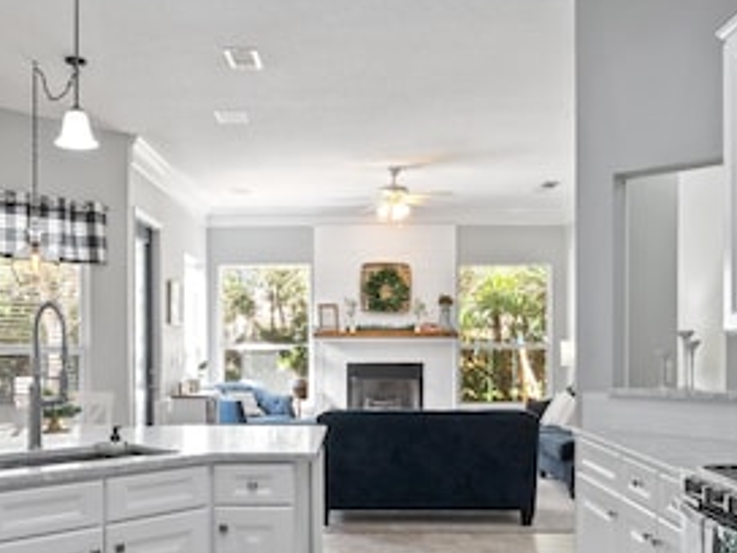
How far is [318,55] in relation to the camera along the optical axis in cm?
490

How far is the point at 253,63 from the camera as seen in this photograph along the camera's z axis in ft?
16.3

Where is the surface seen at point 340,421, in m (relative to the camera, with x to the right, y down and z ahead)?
(-0.19, 0.98, 5.69)

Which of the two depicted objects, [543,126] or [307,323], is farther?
[307,323]

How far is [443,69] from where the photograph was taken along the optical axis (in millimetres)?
5159

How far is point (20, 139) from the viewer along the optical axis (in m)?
5.99

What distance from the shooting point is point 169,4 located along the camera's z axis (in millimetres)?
4153

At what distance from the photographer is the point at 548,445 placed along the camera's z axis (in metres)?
7.05

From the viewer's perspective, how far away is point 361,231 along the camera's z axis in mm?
9888

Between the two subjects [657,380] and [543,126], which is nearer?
[657,380]

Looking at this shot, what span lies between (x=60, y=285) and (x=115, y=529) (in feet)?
13.0

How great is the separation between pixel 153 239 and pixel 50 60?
2838 millimetres

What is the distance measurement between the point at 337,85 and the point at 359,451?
2.35 metres

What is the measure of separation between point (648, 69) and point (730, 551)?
247 cm

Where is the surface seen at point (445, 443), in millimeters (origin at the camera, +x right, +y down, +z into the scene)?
(510, 1119, 5691)

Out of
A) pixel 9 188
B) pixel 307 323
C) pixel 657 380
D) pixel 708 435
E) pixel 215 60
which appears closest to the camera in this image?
pixel 708 435

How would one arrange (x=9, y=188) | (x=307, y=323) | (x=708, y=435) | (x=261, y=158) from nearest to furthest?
1. (x=708, y=435)
2. (x=9, y=188)
3. (x=261, y=158)
4. (x=307, y=323)

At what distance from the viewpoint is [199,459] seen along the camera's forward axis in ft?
9.22

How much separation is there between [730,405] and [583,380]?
77 cm

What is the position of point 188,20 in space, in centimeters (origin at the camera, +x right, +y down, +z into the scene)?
(-89, -125, 436)

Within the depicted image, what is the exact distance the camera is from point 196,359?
924 cm

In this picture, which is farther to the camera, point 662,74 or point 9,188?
point 9,188

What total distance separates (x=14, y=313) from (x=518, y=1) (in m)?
3.92
